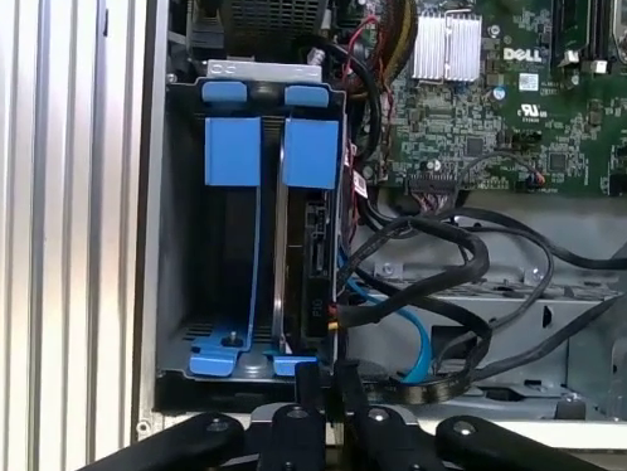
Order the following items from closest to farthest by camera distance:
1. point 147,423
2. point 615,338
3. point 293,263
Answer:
point 147,423 → point 293,263 → point 615,338

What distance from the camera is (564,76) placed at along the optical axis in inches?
13.64

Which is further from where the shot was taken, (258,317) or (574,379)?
(574,379)

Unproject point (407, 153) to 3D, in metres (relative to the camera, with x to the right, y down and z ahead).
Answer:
(0.062, -0.055, 0.336)

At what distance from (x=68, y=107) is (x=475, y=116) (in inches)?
10.90

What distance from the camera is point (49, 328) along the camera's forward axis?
330 mm

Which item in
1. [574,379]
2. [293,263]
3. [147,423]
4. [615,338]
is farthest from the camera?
[574,379]

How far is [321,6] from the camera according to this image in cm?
25.4

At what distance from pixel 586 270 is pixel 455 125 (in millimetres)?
132

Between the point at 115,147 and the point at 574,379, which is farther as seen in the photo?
the point at 115,147

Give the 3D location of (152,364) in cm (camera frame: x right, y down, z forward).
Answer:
(-5.8, 4.7, 17.8)

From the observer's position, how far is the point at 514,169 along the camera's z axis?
13.56 inches

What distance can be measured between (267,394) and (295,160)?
89 millimetres

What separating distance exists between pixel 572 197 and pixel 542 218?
0.026m

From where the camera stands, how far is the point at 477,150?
1.116ft

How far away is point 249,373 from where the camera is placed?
0.189 m

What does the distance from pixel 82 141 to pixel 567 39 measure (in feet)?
1.083

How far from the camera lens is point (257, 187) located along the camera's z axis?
0.642ft

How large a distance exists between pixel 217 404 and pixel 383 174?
7.89 inches

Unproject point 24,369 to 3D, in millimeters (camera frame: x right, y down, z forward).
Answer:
(-197, 91, 327)

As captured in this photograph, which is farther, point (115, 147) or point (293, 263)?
point (115, 147)

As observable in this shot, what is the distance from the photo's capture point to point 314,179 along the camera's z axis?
0.632ft

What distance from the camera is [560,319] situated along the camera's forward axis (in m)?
0.263
